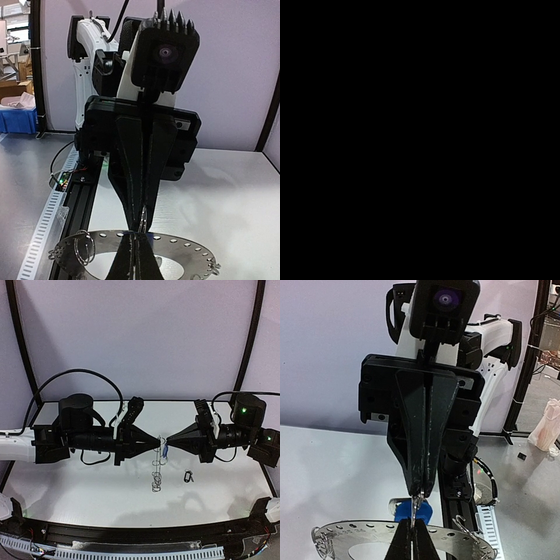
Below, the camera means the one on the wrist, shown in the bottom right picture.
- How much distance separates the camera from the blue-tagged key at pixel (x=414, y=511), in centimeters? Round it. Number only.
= 10
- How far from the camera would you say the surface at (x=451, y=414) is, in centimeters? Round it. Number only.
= 17
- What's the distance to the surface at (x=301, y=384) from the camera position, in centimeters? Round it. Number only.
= 62
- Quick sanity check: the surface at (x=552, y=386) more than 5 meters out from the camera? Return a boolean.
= False
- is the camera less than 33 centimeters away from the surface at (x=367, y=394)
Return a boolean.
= True
